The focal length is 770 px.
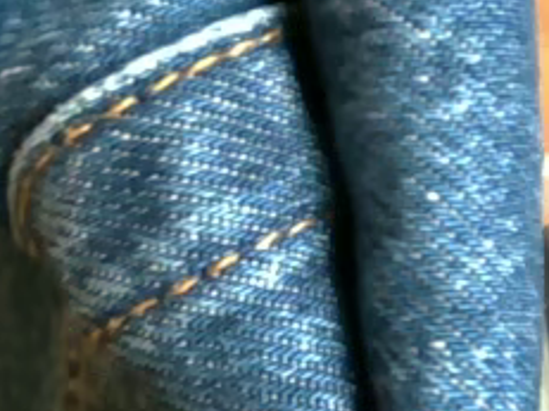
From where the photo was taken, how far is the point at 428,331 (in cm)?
6.1

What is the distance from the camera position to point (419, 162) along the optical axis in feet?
0.200

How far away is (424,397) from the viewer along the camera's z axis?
2.43 inches

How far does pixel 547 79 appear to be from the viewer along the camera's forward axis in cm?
59.7
